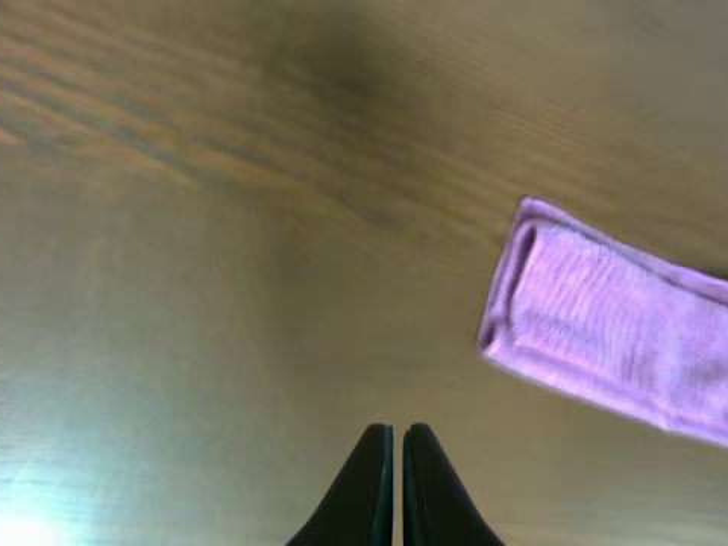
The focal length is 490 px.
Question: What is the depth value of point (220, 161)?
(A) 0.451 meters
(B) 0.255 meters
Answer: (B) 0.255 meters

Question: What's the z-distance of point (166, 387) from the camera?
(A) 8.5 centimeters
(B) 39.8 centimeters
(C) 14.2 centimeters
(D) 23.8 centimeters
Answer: (D) 23.8 centimeters

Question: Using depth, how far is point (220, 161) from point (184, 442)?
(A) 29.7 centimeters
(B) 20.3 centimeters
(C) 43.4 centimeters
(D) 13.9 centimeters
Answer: (D) 13.9 centimeters

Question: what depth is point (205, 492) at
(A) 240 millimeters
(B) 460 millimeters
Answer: (A) 240 millimeters

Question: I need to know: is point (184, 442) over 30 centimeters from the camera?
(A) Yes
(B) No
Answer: (B) No

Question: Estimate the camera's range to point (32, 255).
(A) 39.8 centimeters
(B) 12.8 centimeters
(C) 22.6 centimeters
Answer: (C) 22.6 centimeters

